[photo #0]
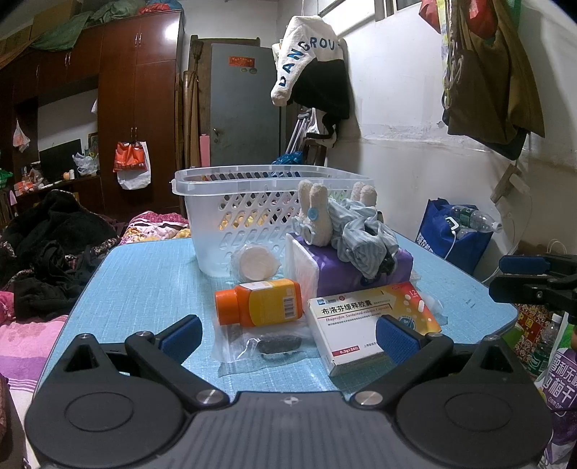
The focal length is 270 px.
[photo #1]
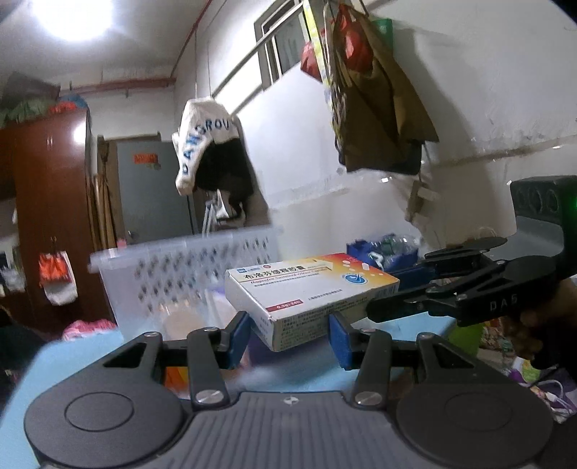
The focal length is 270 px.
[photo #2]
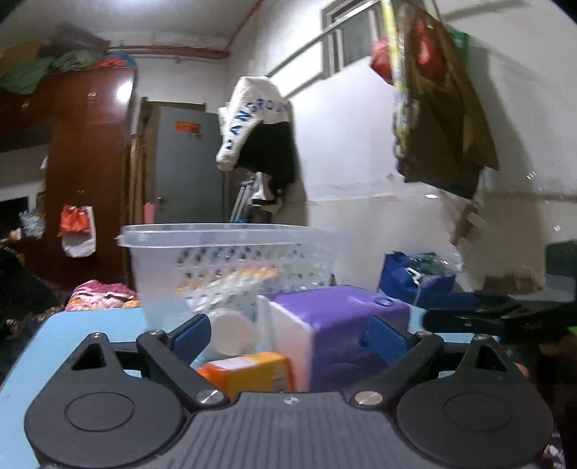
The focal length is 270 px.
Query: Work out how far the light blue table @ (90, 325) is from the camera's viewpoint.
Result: 284 mm
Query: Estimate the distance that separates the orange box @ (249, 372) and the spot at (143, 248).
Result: 144 mm
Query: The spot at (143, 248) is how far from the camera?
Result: 217 mm
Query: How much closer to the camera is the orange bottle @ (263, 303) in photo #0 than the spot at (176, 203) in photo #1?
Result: 2425 mm
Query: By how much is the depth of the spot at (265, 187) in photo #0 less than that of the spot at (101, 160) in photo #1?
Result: 1975 mm
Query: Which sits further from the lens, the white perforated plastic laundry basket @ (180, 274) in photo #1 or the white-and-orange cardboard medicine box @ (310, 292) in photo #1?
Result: the white perforated plastic laundry basket
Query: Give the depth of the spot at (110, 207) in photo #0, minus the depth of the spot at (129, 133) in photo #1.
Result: -338 mm
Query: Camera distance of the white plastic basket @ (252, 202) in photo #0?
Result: 316 mm
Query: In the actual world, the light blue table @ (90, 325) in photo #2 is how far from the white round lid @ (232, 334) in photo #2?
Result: 241 mm
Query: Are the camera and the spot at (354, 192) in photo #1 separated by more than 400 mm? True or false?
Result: true
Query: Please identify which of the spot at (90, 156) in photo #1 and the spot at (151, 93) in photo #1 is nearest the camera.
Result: the spot at (90, 156) in photo #1
